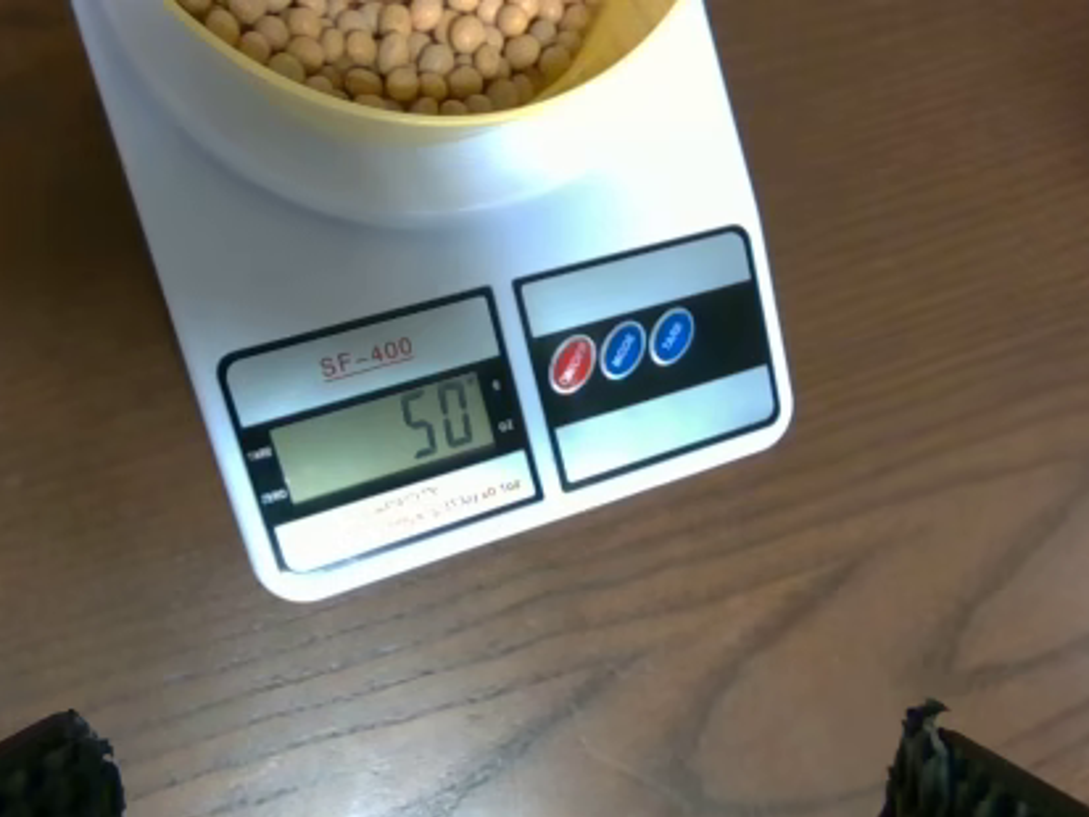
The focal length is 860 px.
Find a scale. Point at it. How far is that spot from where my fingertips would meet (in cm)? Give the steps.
Where the fingertips would meet: pixel (501, 778), depth: about 9.5 cm
Scale: pixel (481, 359), depth: about 21.1 cm
Forward = object depth - fingertip depth = 21.1 - 9.5 = 11.6 cm
Right of the fingertips: about -0.6 cm
Down from the fingertips: about -6.2 cm
Straight-line distance = sqrt(forward^2 + right^2 + down^2) = sqrt(11.6^2 + (-0.6)^2 + (-6.2)^2) = 13.2 cm
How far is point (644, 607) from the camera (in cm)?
24.6
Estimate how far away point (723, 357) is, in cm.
23.1
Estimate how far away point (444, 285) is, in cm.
20.7
